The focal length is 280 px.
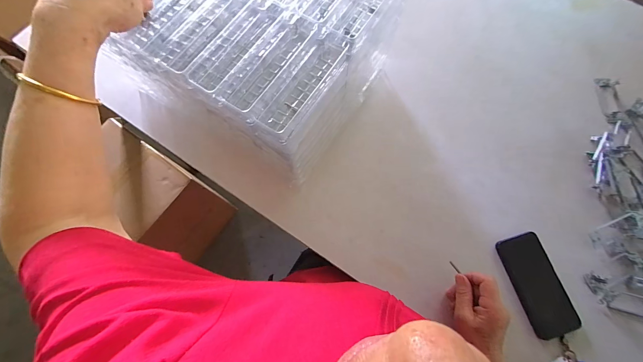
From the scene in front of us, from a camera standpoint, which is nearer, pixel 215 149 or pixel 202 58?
pixel 202 58

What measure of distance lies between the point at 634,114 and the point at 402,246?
0.648 metres

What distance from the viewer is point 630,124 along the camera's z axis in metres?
0.624

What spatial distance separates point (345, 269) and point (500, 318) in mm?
248

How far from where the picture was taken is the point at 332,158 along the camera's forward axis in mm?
554

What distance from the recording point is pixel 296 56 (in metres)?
0.403

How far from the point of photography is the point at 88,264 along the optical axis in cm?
24.8

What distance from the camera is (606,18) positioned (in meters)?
0.699

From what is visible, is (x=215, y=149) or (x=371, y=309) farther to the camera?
(x=215, y=149)

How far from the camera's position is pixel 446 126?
2.004 feet

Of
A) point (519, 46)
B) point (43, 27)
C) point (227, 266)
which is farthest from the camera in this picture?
point (227, 266)

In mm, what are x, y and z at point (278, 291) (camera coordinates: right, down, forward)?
(-49, 123, 313)

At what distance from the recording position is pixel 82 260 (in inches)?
9.79

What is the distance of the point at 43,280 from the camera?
24.3 cm

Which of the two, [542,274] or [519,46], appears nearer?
[542,274]

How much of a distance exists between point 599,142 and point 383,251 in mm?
508

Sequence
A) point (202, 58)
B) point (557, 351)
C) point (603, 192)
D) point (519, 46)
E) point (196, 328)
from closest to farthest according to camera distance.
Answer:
point (196, 328), point (202, 58), point (557, 351), point (603, 192), point (519, 46)

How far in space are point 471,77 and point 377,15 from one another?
34.1cm

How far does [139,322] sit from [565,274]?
2.102 ft

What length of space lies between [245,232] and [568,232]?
3.650 ft

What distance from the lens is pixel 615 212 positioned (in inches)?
21.60

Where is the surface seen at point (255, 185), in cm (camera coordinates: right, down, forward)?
(-13.2, 0.8, 55.9)

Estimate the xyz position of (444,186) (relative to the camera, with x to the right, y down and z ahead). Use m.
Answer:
(0.238, 0.011, 0.545)
